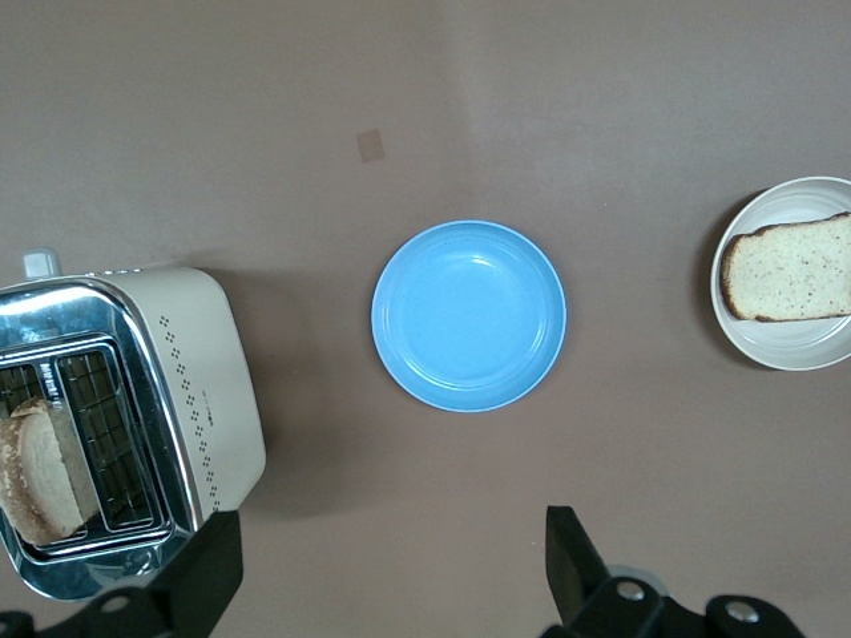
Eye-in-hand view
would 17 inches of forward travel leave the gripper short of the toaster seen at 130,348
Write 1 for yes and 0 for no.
0
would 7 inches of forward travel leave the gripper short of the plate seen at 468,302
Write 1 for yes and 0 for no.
1
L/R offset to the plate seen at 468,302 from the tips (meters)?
Right by 0.050 meters.
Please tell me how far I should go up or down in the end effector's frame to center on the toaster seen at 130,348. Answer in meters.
Up by 0.026 meters.
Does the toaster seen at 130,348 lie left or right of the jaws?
Left.
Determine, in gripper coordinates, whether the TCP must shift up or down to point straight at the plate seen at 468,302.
Up.
